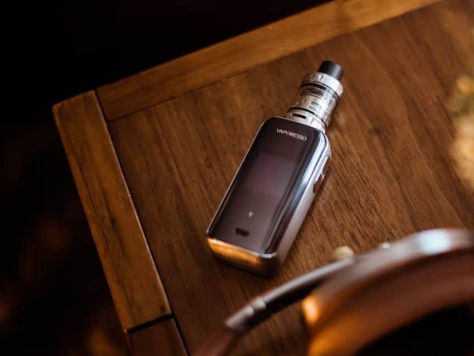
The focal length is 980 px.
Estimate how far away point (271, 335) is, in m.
0.508
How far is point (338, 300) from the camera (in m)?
0.424
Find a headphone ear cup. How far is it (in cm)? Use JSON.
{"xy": [391, 306], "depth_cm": 42.2}
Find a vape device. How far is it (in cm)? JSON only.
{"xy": [279, 178], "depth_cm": 51.9}
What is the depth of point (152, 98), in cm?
57.7
